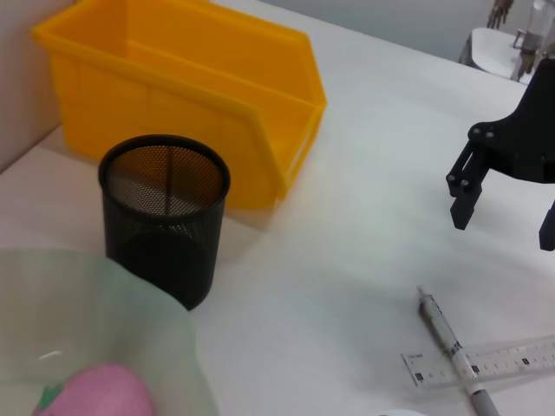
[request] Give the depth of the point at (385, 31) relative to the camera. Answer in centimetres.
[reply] 85.4 centimetres, roughly.
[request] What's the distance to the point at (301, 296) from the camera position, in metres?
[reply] Looks like 0.418 metres.
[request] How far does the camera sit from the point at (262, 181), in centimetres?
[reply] The point at (262, 181) sits about 43.1 centimetres away.
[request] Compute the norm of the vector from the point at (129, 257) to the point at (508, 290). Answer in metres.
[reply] ~0.323 metres
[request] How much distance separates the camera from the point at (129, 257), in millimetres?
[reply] Close to 343 millimetres.
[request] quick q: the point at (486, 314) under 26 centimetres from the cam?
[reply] no
